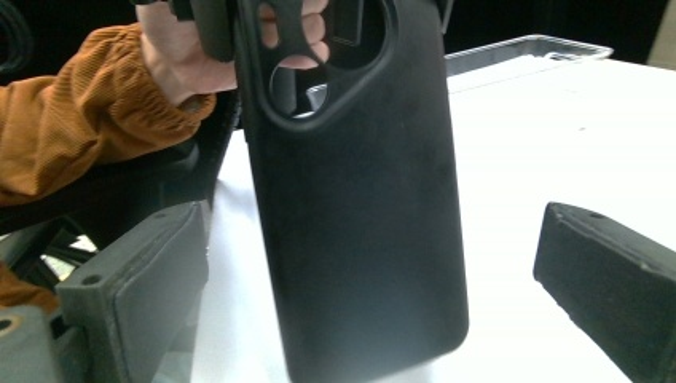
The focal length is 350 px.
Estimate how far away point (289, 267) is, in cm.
11.7
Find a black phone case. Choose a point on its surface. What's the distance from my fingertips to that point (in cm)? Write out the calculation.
Where the fingertips would meet: pixel (364, 211), depth ~ 11.2 cm
Black phone case: pixel (353, 163), depth ~ 11.6 cm
Forward = object depth - fingertip depth = 11.6 - 11.2 = 0.4 cm
Right of the fingertips ~ -0.4 cm
Down from the fingertips ~ -1.6 cm
Straight-line distance = sqrt(forward**2 + right**2 + down**2) = sqrt(0.4**2 + (-0.4)**2 + (-1.6)**2) = 1.7 cm
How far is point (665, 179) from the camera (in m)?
0.253
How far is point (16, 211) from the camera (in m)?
0.339
